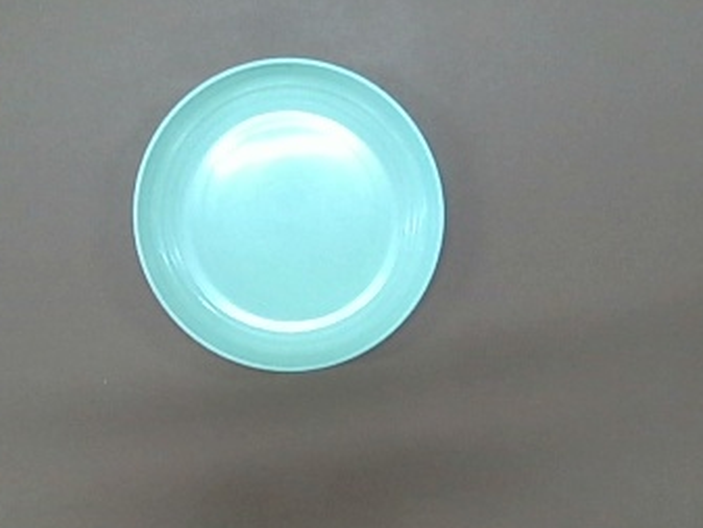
[request] Tell me if the point at (247, 134) is nearer to the camera than 0.32 metres.
[reply] No.
[request] What's the camera's distance to the point at (416, 501)?
[reply] 0.560 metres.
[request] What depth does the camera see the point at (61, 316) at?
[reply] 0.536 metres.
[request] In this picture, how far from the camera is the point at (188, 226)?
[reply] 0.527 metres.
